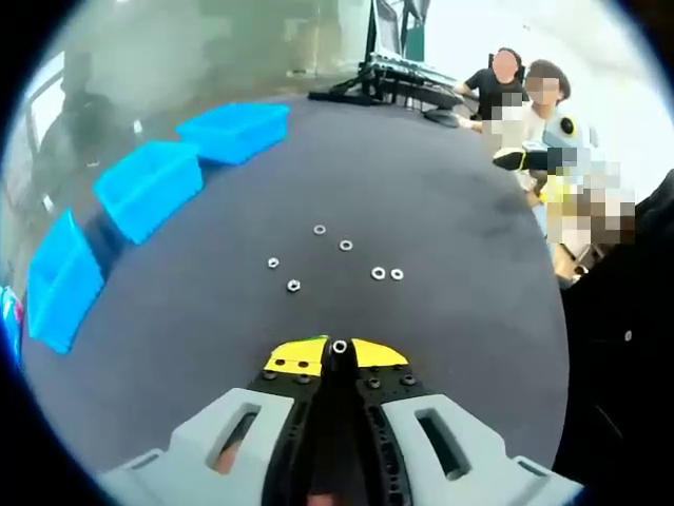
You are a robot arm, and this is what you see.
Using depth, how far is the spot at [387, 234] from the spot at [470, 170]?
23.3 centimetres
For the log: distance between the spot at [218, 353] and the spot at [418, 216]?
20.1 centimetres
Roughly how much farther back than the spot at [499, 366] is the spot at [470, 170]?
18.4 centimetres
